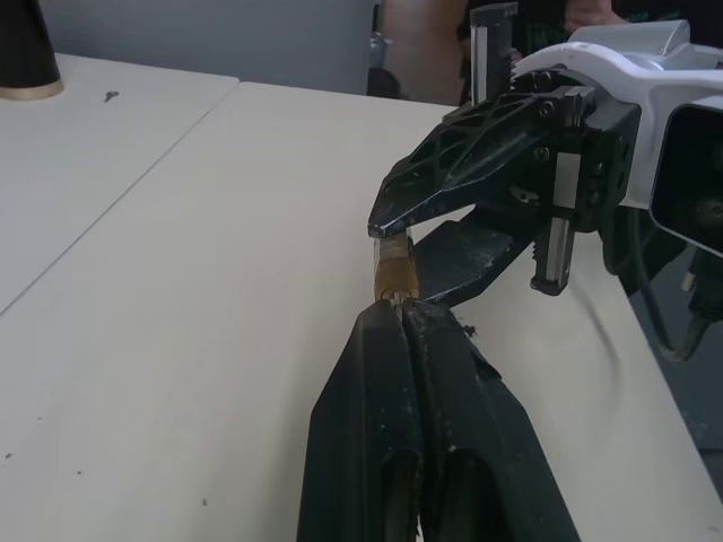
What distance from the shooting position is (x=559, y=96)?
133 millimetres

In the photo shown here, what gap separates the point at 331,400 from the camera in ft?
0.232

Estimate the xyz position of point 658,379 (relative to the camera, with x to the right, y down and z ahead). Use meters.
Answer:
(0.176, 0.064, 0.262)

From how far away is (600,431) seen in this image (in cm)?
23.2

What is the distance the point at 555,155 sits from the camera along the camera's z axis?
13.8 centimetres

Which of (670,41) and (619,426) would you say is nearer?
(670,41)

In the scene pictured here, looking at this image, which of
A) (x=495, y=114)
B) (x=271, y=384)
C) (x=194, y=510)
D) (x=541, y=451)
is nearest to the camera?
(x=541, y=451)

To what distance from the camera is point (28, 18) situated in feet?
1.369

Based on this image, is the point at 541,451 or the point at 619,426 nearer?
the point at 541,451

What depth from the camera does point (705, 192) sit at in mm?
125

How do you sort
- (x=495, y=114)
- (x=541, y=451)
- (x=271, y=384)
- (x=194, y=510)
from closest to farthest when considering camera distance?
(x=541, y=451), (x=495, y=114), (x=194, y=510), (x=271, y=384)

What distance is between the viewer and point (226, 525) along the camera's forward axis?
7.02 inches

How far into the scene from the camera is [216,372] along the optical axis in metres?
0.231

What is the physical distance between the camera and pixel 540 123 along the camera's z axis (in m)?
0.133

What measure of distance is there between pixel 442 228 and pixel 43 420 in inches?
7.84

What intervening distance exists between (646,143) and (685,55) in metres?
0.045

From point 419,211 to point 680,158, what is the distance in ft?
0.264

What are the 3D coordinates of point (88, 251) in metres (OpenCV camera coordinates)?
(-0.181, -0.014, 0.290)

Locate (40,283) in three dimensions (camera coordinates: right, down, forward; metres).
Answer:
(-0.195, 0.007, 0.265)

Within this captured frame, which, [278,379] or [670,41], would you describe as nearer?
[670,41]

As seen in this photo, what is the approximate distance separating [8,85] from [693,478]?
2.049 feet

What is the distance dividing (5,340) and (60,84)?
14.37 inches
